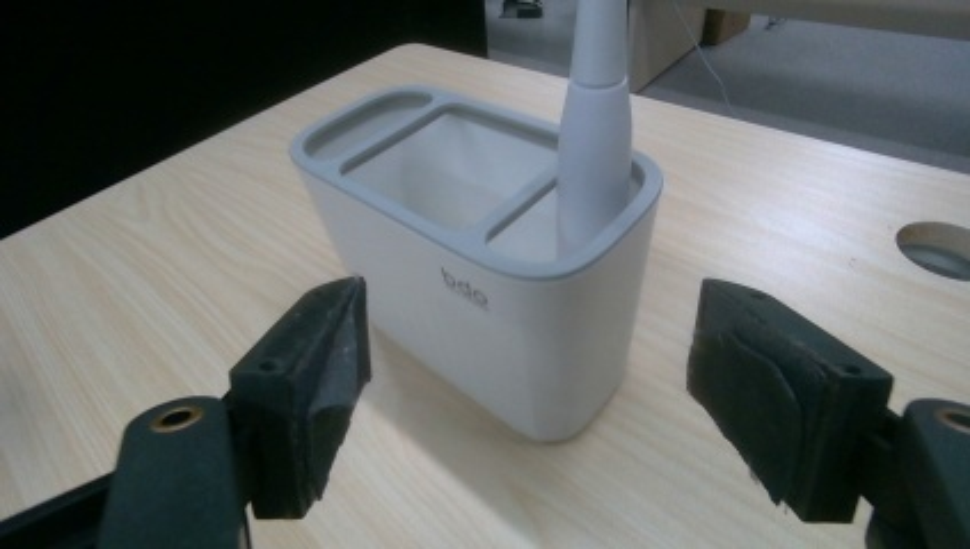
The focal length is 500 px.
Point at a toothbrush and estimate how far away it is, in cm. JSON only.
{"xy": [598, 126], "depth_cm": 14.4}
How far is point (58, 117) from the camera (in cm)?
73.8
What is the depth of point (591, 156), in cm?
15.0
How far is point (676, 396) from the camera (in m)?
0.235
